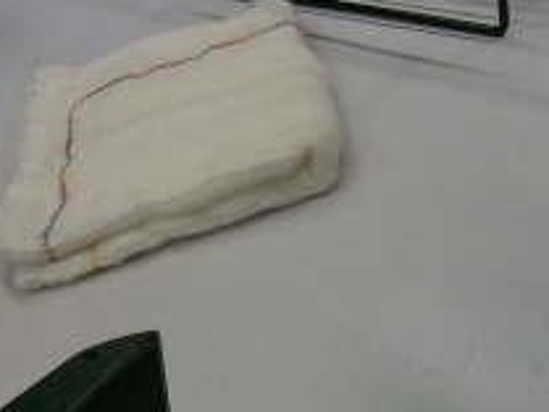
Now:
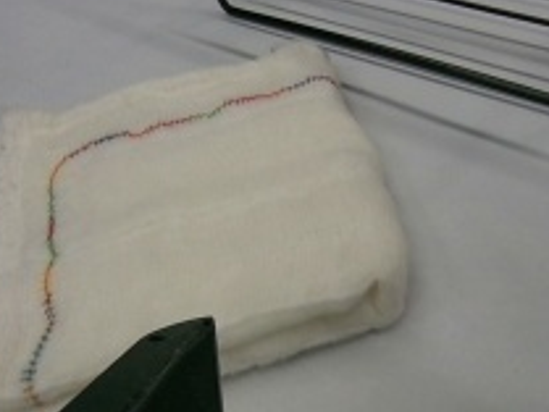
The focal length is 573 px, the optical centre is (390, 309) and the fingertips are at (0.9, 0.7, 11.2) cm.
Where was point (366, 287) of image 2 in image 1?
[301, 151]
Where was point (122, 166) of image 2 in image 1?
[125, 97]
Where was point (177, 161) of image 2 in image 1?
[168, 88]
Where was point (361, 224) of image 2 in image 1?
[302, 111]
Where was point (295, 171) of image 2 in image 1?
[257, 85]
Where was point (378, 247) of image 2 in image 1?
[313, 124]
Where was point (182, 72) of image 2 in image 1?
[177, 29]
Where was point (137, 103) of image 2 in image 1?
[141, 54]
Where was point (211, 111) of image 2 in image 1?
[198, 55]
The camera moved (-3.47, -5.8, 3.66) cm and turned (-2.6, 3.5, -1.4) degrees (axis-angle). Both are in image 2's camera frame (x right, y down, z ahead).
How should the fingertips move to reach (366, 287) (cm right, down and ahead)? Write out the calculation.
Match in image 1: (301, 151)
Lens distortion: small
Corrected for the turn = (301, 151) rotated by (2.6, -3.5, 1.4) degrees = (268, 118)
Shift in y = 118 - 287 = -169 px
Pixels from centre = 118 - 309 = -191 px
Depth = (focal length × move down - pixels from centre × move ahead) / shift = (573 × (-5.8) - (-191) × 3.66) / (-169) = (-3323.4 - (-699.06)) / (-169) = -2624.34 / (-169) = 15.5 cm
Right of the camera = (x - centre x) × depth / focal length = (366 - 390) × 15.5 / 573 = -0.6 cm
Down from the camera = (y - centre y) × depth / focal length = (287 - 309) × 15.5 / 573 = -0.6 cm
From the fingertips = (right, down, depth) - fingertips = (-0.6, -0.6, 15.5) - (0.9, 0.7, 11.2) = (-1.5, -1.3, 4.3) cm
If I closed now, would that point be between the fingertips? no
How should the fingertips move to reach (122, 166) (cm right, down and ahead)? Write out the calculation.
Match in image 1: (125, 97)
Lens distortion: small
Corrected for the turn = (125, 97) rotated by (2.6, -3.5, 1.4) degrees = (82, 53)
Shift in y = 53 - 166 = -113 px
Pixels from centre = 53 - 309 = -256 px
Depth = (focal length × move down - pixels from centre × move ahead) / shift = (573 × (-5.8) - (-256) × 3.66) / (-113) = (-3323.4 - (-936.96)) / (-113) = -2386.44 / (-113) = 21.1 cm
Right of the camera = (x - centre x) × depth / focal length = (122 - 390) × 21.1 / 573 = -9.9 cm
Down from the camera = (y - centre y) × depth / focal length = (166 - 309) × 21.1 / 573 = -5.3 cm
From the fingertips = (right, down, depth) - fingertips = (-9.9, -5.3, 21.1) - (0.9, 0.7, 11.2) = (-10.8, -6.0, 9.9) cm
If I closed now, would that point be between the fingertips? no
